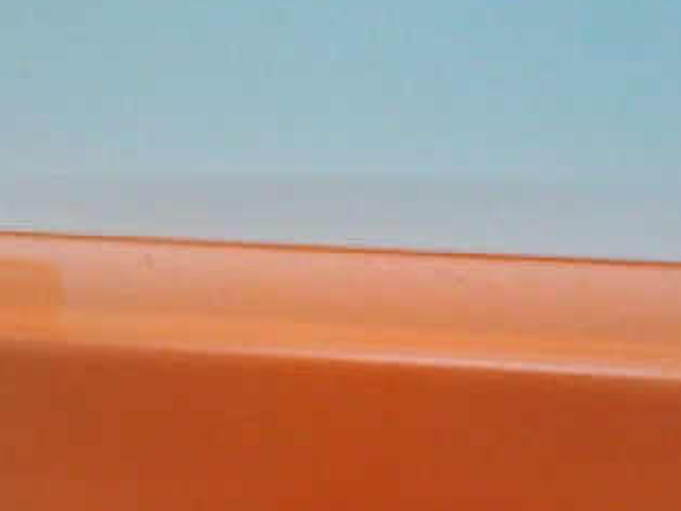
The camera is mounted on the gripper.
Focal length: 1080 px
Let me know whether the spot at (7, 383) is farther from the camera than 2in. yes
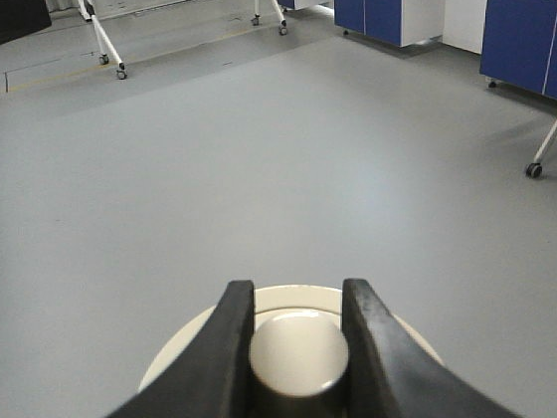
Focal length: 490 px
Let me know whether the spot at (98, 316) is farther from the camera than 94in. no
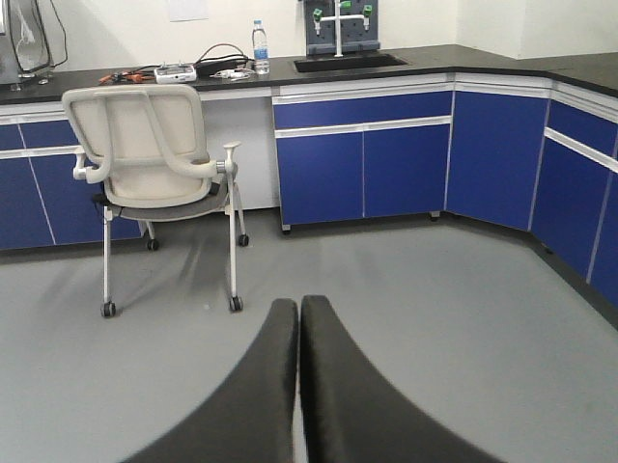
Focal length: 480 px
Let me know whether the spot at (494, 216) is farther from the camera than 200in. no
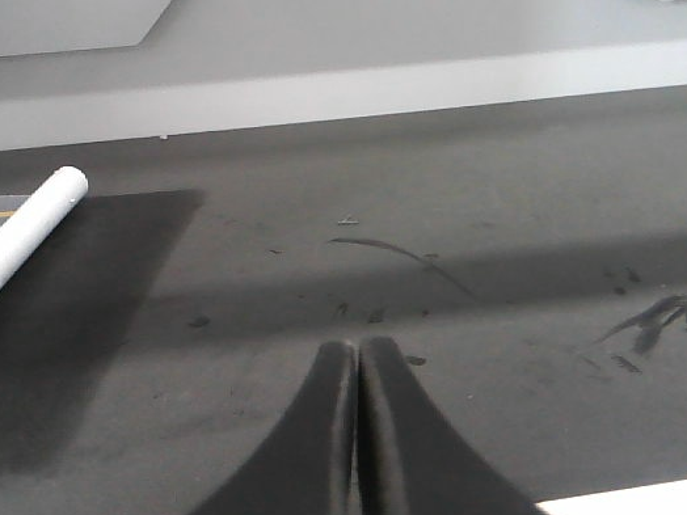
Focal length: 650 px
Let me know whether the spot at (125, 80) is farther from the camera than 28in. yes
